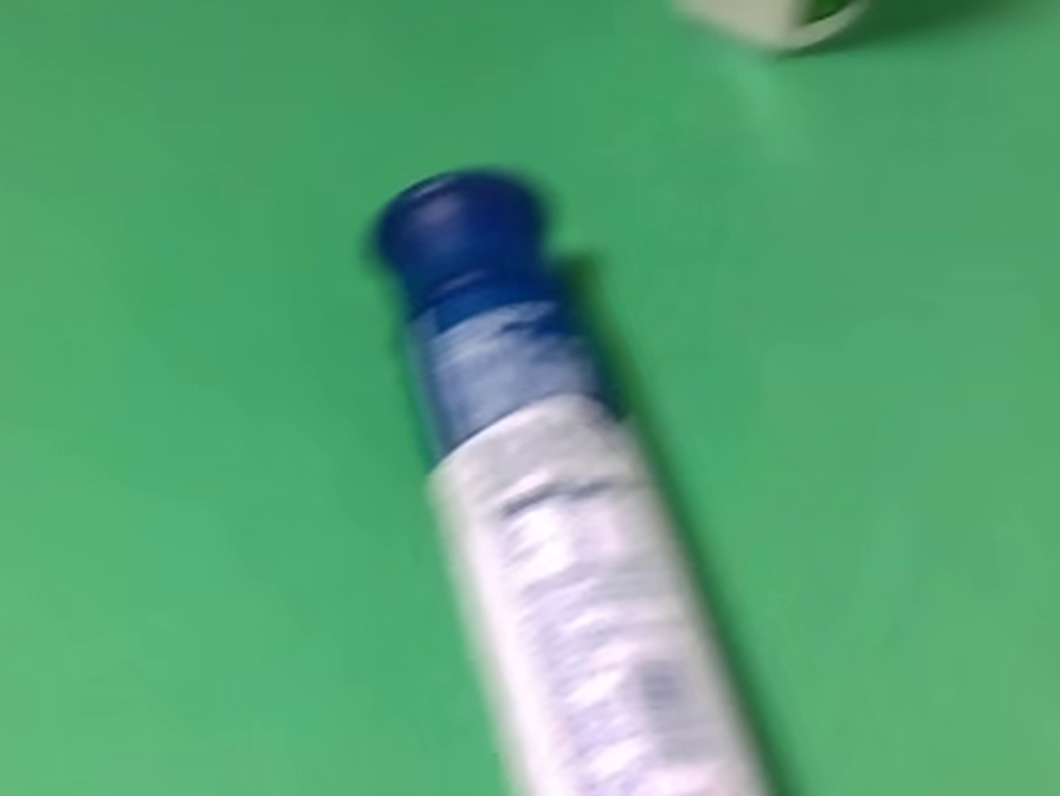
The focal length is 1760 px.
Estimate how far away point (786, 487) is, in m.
0.40
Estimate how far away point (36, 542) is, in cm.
41.7
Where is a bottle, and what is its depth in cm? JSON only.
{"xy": [627, 748], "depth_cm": 32.9}
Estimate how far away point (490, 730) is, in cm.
37.5
